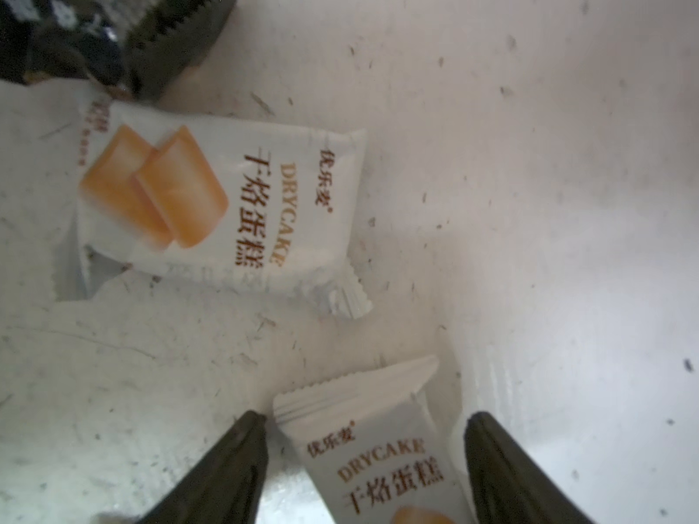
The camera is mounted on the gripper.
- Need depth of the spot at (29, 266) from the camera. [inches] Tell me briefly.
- 3.7 inches, roughly.
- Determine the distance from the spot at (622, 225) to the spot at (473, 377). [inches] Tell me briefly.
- Just about 3.0 inches.
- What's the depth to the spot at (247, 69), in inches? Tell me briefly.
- Close to 3.6 inches.
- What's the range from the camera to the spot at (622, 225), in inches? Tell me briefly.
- Roughly 4.0 inches.
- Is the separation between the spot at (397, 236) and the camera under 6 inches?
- yes
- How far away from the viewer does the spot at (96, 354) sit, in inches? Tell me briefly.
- 3.8 inches or so.
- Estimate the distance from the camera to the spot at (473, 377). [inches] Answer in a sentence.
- I'd say 4.1 inches.
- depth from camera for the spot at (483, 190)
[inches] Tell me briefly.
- Estimated at 3.8 inches.
